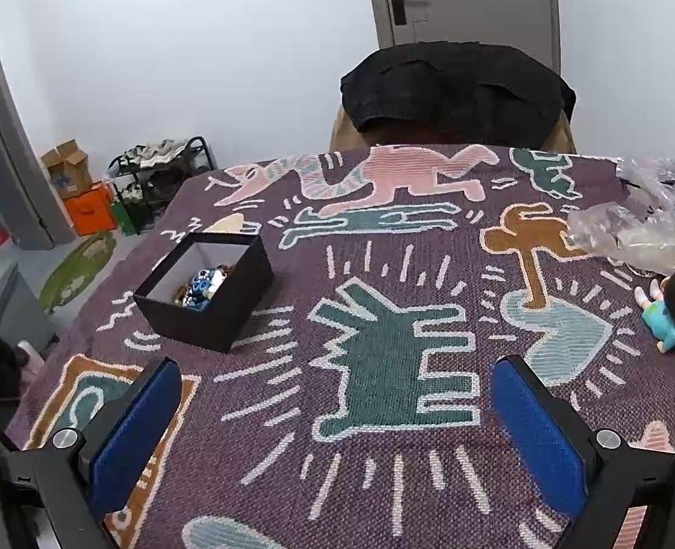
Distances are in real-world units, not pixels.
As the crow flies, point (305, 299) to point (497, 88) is 574 mm.
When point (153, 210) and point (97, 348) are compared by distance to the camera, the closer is point (97, 348).
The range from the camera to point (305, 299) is 390 mm.
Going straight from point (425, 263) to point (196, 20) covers 1850 mm.
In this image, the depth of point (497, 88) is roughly 621 mm.
